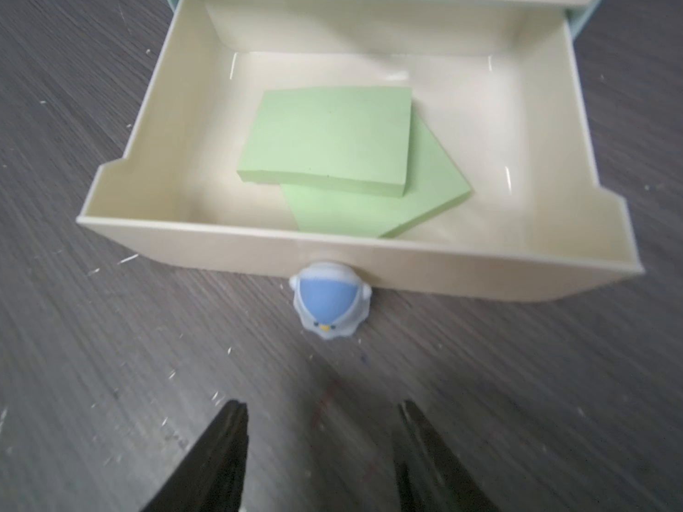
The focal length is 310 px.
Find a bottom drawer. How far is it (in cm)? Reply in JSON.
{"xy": [383, 38], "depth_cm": 16.6}
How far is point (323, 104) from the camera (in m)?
0.150
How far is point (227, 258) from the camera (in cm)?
11.9
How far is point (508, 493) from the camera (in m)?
0.107
